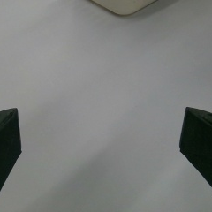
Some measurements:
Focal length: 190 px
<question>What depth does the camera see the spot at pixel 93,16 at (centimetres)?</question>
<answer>about 28 cm</answer>
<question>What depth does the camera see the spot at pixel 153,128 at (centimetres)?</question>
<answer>about 17 cm</answer>
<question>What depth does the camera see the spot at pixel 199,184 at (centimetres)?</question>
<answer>about 15 cm</answer>
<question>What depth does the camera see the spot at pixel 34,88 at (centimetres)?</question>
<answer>about 20 cm</answer>
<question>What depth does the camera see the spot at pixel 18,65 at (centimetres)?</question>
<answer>about 22 cm</answer>
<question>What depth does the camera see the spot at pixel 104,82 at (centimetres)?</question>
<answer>about 20 cm</answer>
